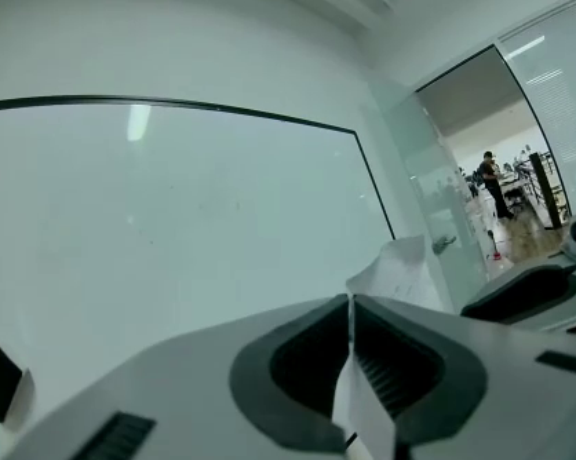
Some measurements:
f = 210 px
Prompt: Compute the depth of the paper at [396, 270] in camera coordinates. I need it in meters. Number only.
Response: 0.154

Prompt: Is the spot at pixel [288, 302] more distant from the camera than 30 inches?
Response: no

